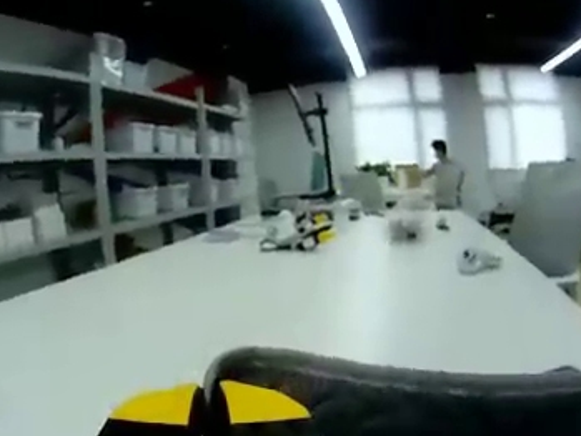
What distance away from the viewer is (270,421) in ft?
0.258

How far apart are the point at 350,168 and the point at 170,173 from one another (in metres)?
3.092

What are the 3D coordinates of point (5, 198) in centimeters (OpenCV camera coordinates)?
(-204.8, -15.6, 193.8)

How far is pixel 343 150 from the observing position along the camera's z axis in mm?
5804

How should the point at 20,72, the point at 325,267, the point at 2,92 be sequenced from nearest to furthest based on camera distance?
the point at 325,267 < the point at 20,72 < the point at 2,92

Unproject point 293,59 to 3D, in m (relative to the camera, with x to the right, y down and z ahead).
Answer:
(0.149, -2.409, 4.997)

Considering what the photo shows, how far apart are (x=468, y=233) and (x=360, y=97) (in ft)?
16.598

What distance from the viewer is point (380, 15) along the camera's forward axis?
3.996m

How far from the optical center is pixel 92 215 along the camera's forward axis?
105.06 inches

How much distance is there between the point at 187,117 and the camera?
149.08 inches

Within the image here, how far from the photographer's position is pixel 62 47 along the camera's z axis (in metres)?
2.426

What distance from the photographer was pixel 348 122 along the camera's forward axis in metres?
5.782

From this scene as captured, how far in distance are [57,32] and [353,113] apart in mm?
4642

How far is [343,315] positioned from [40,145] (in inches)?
107.44

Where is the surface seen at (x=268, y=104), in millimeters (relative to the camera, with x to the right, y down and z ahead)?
(-328, -2031, 6051)

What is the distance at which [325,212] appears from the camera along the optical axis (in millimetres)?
1538

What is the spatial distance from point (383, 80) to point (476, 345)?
19.424 ft

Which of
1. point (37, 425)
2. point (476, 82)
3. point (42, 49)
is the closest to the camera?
point (37, 425)

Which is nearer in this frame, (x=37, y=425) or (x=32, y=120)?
(x=37, y=425)

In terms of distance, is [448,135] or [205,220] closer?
[205,220]

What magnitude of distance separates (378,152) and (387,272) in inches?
203.82

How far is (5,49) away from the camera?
6.040ft

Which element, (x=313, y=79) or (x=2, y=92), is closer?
(x=2, y=92)
